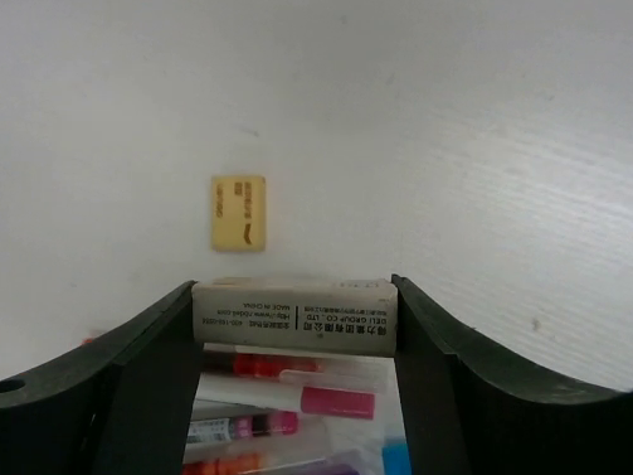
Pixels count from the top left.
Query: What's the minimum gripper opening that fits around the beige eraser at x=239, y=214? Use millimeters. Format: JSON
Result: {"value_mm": 22}
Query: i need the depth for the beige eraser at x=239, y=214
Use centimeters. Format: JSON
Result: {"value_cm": 21.1}
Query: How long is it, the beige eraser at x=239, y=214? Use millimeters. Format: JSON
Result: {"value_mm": 32}
